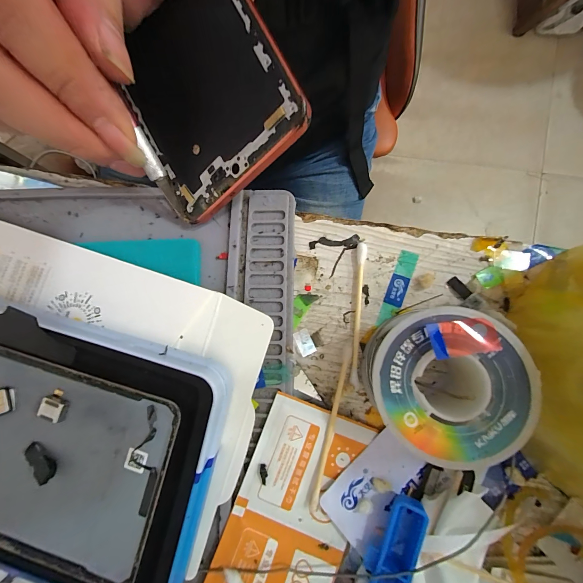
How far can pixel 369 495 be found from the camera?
0.118 metres

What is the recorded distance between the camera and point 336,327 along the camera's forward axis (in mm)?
132

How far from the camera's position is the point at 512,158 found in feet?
2.927

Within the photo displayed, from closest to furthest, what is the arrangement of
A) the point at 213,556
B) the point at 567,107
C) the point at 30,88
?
the point at 30,88 → the point at 213,556 → the point at 567,107

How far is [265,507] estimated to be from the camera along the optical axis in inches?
4.67

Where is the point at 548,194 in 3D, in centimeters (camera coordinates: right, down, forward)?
(78.6, -29.7, 83.5)

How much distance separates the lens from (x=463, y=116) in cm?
91.1

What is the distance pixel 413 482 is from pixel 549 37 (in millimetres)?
1393

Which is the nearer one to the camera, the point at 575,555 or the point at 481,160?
the point at 575,555

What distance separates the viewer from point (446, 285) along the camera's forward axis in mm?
129

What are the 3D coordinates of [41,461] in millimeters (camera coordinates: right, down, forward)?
(-98, 67, 107)

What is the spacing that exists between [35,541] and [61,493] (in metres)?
0.020

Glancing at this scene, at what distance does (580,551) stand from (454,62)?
130.6 centimetres

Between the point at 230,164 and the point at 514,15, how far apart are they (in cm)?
138.9

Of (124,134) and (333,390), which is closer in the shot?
(124,134)

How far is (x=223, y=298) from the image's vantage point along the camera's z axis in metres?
0.121

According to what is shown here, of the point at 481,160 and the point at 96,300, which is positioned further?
the point at 481,160

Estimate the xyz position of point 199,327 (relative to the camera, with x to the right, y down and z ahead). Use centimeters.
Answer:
(-4.1, 1.6, 12.2)

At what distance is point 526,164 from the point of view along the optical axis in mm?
881

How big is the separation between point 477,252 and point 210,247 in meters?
0.128

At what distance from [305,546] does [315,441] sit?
4.4 centimetres

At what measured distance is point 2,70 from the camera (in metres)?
0.085

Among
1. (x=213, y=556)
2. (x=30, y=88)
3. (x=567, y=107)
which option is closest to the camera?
(x=30, y=88)
